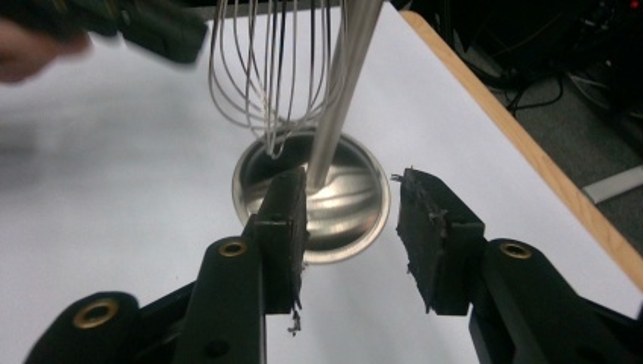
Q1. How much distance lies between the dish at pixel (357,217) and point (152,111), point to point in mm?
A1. 227

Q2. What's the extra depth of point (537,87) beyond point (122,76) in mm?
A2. 1201

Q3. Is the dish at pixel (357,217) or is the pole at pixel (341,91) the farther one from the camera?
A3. dish

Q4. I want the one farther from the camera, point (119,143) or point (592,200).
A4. point (592,200)

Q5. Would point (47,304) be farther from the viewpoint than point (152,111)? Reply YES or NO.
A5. NO

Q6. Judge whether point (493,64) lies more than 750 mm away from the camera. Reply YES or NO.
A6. YES

